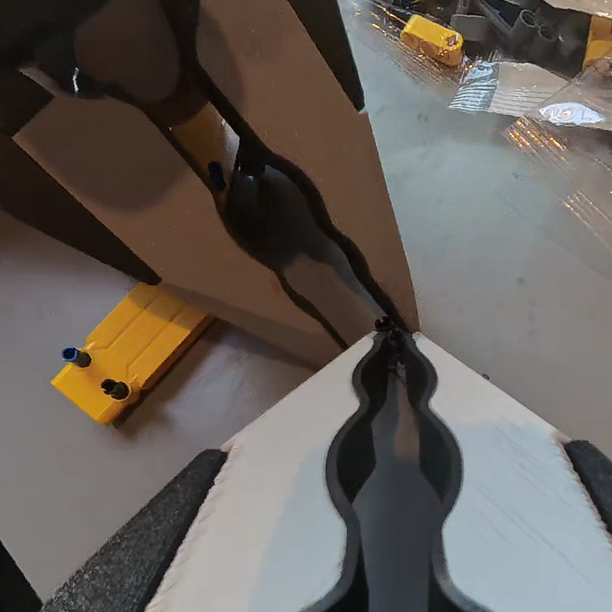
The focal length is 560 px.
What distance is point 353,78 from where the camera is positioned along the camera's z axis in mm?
146

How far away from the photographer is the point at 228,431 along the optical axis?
184 millimetres

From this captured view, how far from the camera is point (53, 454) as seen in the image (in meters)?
0.203

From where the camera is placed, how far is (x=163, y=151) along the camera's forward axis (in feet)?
0.468
